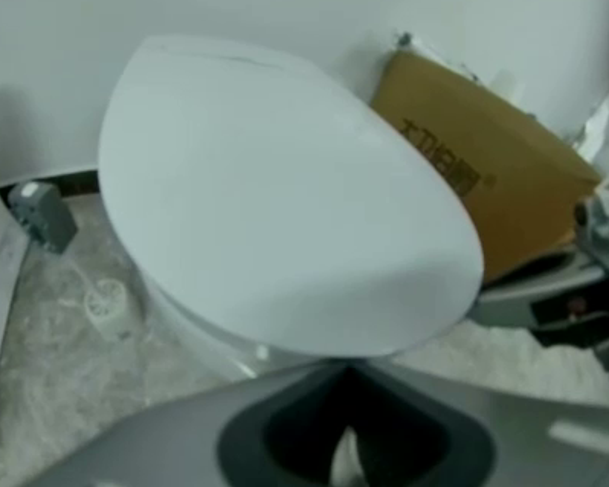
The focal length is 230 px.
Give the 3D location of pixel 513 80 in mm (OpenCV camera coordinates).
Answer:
(554, -469, 396)

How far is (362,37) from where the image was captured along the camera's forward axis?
59.8 cm

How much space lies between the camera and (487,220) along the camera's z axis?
1.500 feet

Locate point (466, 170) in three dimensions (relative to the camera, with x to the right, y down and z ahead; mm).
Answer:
(413, -197, 491)

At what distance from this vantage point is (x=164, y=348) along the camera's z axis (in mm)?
484

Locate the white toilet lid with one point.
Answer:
(283,223)

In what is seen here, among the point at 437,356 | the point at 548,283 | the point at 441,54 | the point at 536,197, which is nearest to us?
the point at 548,283

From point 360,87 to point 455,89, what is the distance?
1.230 ft

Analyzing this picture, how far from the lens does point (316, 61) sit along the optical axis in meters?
0.64

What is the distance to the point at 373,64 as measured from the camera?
2.253 ft

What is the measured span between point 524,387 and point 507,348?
173mm

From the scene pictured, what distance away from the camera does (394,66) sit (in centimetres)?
64.5

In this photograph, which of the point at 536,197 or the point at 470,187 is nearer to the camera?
the point at 536,197

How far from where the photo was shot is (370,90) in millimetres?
769

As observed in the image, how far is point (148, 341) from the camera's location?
0.48 m

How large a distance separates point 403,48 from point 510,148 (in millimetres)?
487

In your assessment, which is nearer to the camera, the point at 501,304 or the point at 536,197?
the point at 501,304
